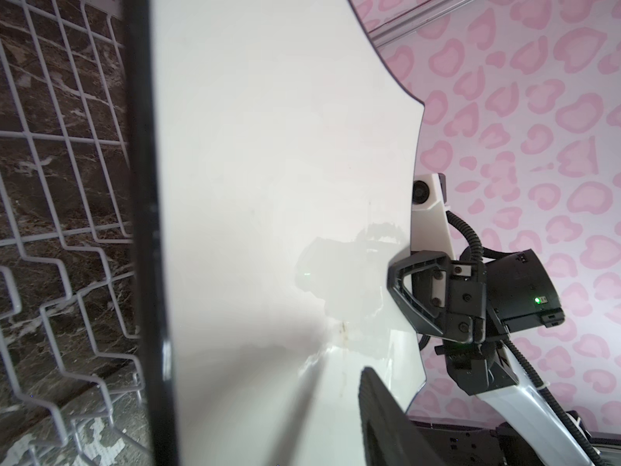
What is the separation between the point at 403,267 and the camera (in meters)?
0.196

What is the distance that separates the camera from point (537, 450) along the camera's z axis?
33.3 centimetres

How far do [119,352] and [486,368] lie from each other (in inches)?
15.34

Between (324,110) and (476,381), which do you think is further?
(476,381)

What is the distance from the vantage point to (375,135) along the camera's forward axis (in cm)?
12.3

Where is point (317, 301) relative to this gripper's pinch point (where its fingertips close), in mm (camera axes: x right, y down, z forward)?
(7, -27, 1)

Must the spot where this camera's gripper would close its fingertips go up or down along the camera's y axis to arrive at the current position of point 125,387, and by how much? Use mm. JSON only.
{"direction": "down", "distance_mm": 98}

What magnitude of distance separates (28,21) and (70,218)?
174mm

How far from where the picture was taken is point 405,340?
0.204 metres

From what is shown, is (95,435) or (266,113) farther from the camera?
(95,435)

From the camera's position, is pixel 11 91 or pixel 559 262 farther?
pixel 559 262

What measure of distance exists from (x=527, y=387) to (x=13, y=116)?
0.588 meters

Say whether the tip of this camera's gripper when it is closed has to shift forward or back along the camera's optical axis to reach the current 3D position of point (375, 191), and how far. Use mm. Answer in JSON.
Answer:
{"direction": "forward", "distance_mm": 41}

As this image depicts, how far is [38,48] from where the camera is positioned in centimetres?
23.3

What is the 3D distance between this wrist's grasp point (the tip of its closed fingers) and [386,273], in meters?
0.104

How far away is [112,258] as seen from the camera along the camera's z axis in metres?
0.271

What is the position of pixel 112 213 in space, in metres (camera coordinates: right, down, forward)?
(-0.217, -0.020, 0.277)

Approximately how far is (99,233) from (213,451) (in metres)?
0.287

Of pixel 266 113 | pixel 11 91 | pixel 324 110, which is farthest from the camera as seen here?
pixel 11 91

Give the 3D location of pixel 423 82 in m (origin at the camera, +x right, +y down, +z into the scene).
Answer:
(0.270, -0.340, 0.639)

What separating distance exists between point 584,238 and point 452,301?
0.615 metres

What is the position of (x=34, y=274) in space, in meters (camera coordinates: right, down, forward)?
(-0.237, 0.033, 0.214)

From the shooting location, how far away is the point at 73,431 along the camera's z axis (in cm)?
21.6

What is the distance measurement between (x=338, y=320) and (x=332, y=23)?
0.100 m

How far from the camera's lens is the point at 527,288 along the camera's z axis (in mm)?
262

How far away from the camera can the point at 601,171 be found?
1.873 ft

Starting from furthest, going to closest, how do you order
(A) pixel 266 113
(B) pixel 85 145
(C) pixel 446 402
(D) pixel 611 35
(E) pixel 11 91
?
(C) pixel 446 402 → (D) pixel 611 35 → (B) pixel 85 145 → (E) pixel 11 91 → (A) pixel 266 113
